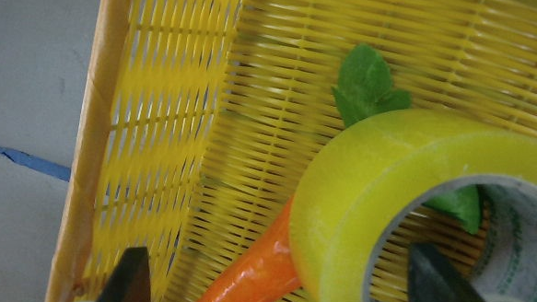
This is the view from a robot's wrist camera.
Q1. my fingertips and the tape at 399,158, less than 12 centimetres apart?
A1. Yes

